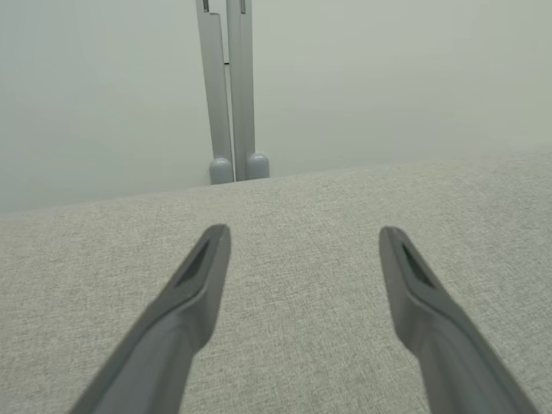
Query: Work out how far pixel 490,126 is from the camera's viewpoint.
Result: 32.2 in
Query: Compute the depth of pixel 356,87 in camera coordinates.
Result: 26.4 in
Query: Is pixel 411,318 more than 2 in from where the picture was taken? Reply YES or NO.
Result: YES
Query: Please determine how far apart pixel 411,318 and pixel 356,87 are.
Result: 25.6 in
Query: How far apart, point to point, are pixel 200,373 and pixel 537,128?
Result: 39.3 in
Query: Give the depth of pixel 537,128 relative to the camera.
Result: 34.1 in
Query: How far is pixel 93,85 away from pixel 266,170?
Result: 12.2 in
